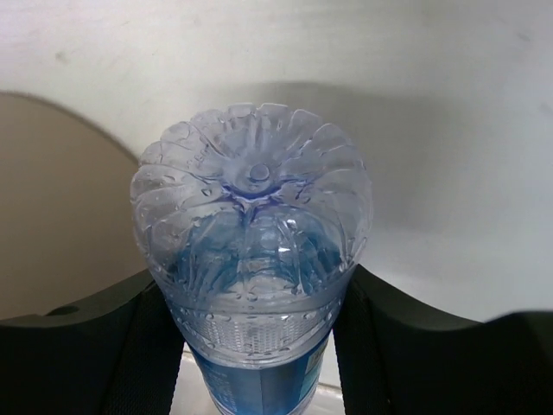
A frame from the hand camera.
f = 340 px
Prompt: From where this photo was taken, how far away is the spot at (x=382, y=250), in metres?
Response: 0.191

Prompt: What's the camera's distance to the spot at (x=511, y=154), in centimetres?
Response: 13.2

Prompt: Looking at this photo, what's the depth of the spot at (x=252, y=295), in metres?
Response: 0.086

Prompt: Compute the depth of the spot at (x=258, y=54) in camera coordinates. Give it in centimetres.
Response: 13.2

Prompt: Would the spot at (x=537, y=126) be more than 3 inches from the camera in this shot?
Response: Yep

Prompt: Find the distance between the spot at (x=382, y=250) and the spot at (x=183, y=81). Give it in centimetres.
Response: 13.5

